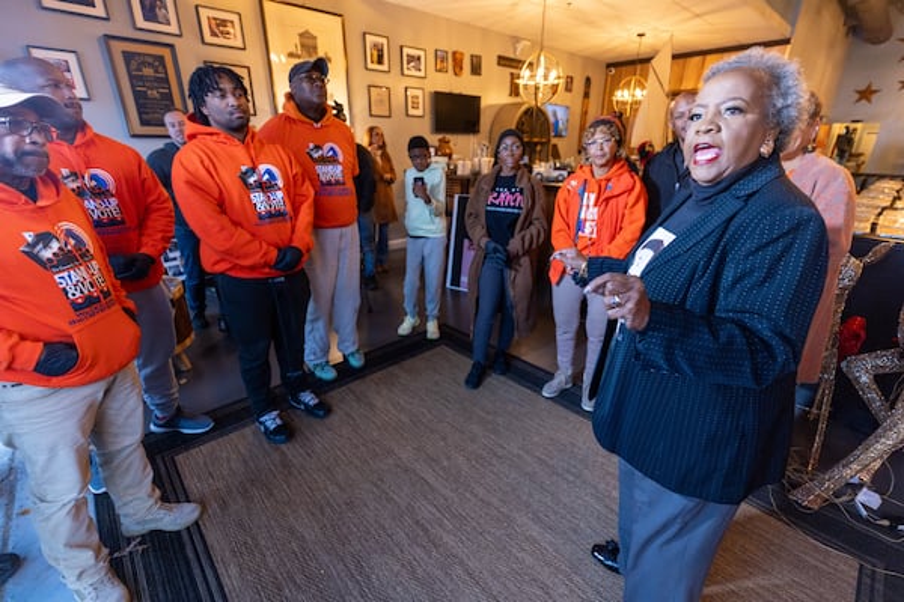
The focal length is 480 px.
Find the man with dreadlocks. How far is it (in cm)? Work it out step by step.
Pixel: (249, 240)
Opposite edges: (207, 65), (288, 438)
Apparent size = sqrt((288 - 207)**2 + (438 - 65)**2) = 382 px
True size ~ 176.8 cm
Depth = focal length * true size / apparent size = 480 * 176.8 / 382 = 222.2 cm
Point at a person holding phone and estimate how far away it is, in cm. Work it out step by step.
Pixel: (424, 238)
Opposite edges: (424, 137), (427, 337)
Apparent size = sqrt((427 - 424)**2 + (337 - 137)**2) = 200 px
True size ~ 143.2 cm
Depth = focal length * true size / apparent size = 480 * 143.2 / 200 = 343.7 cm
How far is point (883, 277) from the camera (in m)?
2.482
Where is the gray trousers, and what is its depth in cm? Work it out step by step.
Pixel: (157, 351)
Opposite edges: (152, 286), (163, 419)
Apparent size = sqrt((163 - 152)**2 + (419 - 286)**2) = 133 px
True size ~ 65.2 cm
Depth = focal length * true size / apparent size = 480 * 65.2 / 133 = 235.3 cm
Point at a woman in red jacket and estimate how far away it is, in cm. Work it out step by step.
Pixel: (592, 234)
Opposite edges: (562, 390), (610, 116)
Apparent size = sqrt((610 - 562)**2 + (390 - 116)**2) = 278 px
True size ~ 141.1 cm
Depth = focal length * true size / apparent size = 480 * 141.1 / 278 = 243.6 cm
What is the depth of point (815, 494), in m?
2.086
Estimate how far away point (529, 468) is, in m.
2.287
